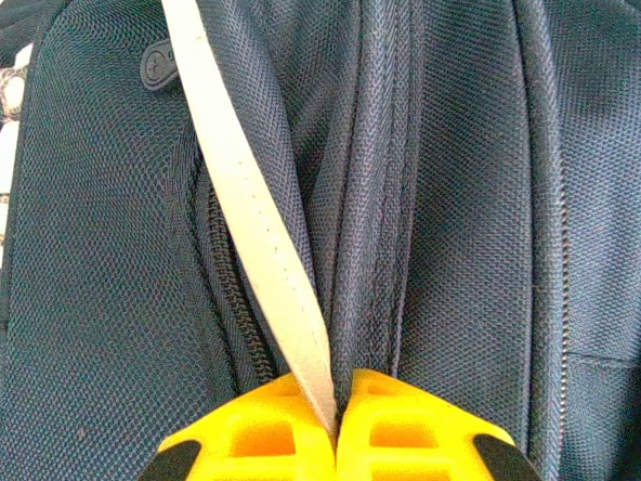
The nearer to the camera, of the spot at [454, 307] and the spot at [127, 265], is the spot at [454, 307].
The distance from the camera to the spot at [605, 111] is ninety-five millimetres.
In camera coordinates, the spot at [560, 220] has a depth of eighty-one millimetres.
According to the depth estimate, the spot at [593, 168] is ninety-five millimetres from the camera.
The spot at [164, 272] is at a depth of one hundred seven millimetres.
